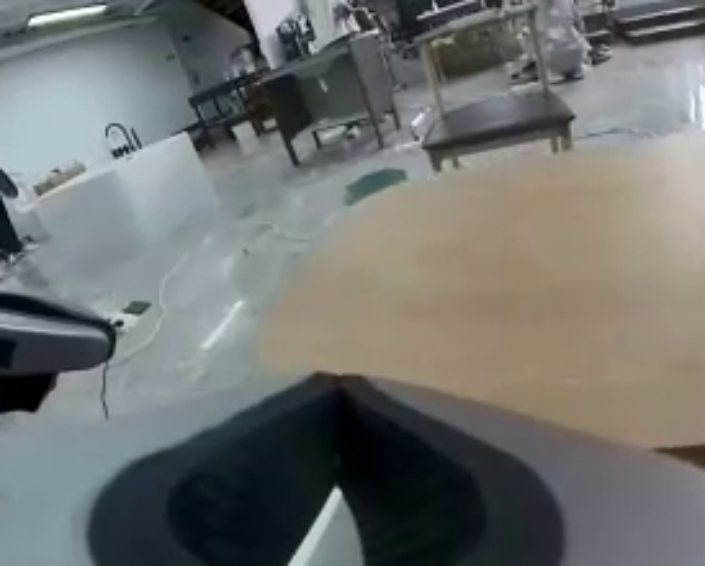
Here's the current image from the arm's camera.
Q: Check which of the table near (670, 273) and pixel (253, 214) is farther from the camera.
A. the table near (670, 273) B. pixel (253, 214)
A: B
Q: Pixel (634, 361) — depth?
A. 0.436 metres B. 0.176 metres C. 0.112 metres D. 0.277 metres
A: D
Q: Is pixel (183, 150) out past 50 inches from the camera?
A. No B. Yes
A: B
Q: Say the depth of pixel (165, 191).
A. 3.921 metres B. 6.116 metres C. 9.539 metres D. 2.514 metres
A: D
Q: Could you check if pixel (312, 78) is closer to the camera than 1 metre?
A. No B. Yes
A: A
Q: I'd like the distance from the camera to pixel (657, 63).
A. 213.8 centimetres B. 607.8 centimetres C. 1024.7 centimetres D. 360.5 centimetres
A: A
